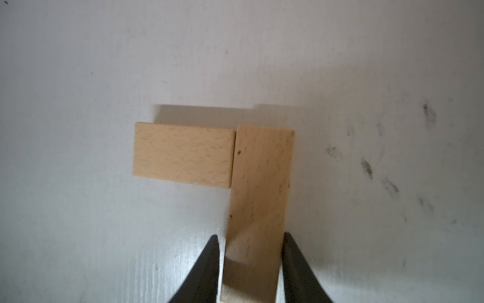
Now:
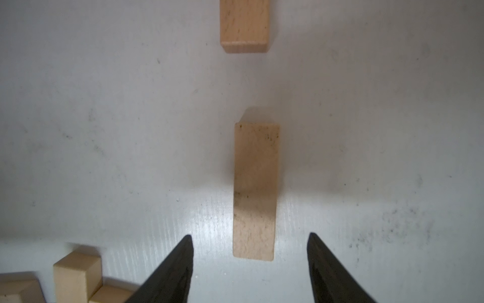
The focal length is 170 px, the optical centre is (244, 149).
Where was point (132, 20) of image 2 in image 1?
[144, 222]
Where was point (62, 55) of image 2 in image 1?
[74, 233]
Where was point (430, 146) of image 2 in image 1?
out of view
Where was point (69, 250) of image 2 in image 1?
out of view
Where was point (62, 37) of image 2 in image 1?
[77, 218]
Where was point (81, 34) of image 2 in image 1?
[94, 220]
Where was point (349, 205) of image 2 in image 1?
out of view
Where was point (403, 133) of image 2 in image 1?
out of view
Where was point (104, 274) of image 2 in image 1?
out of view
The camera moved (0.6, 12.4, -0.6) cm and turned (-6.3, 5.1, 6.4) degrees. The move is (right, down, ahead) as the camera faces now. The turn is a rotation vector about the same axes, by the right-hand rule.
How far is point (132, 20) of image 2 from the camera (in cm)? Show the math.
Same point in image 1: (144, 222)
Lens distortion: small, but non-square pixels can throw off triangulation
Depth ≈ 11.7 cm
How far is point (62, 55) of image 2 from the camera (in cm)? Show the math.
Same point in image 1: (74, 233)
Lens distortion: small, but non-square pixels can throw off triangulation
Depth ≈ 12.6 cm
